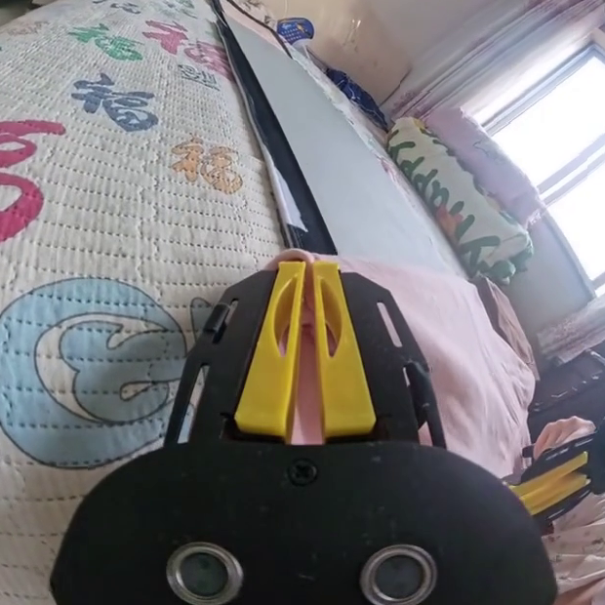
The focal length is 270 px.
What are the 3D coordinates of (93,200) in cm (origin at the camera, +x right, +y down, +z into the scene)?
(-13.4, -5.9, 13.5)

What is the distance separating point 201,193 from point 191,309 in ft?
0.335

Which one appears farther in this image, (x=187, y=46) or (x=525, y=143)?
(x=525, y=143)

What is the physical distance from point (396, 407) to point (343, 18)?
260.9 centimetres

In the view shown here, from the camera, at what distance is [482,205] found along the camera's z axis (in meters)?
1.075

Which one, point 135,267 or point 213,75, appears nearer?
point 135,267

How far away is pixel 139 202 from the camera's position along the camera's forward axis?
0.520 feet

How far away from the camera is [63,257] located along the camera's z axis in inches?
4.41

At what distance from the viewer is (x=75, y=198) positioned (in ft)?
0.412

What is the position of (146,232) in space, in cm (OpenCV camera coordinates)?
(-10.1, -4.2, 15.6)

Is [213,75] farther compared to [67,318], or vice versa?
[213,75]

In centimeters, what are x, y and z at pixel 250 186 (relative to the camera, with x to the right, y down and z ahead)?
(-5.2, -11.2, 24.8)

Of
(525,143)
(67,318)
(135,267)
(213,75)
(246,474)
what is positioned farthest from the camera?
(525,143)

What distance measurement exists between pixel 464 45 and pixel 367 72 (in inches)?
38.11

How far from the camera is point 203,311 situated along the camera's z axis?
0.163 meters

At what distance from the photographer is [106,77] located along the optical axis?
0.569 feet

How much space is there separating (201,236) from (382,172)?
68.1cm

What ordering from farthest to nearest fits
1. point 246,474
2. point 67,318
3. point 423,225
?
point 423,225, point 67,318, point 246,474

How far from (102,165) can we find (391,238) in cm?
42.1

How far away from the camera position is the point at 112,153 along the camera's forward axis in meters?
0.155

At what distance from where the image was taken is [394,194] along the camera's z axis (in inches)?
26.13

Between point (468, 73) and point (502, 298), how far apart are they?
1922 mm

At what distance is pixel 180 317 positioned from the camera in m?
0.151
